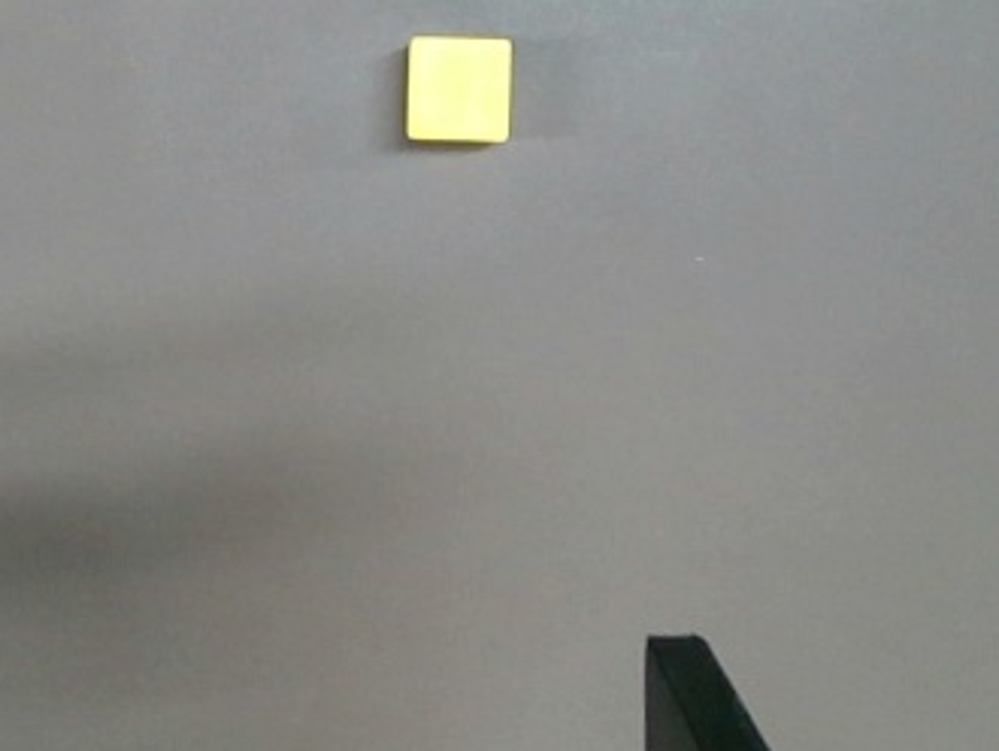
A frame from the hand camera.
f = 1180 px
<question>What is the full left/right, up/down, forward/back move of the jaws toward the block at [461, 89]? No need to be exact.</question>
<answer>0.06 m to the right; 0.08 m up; 0.43 m forward</answer>
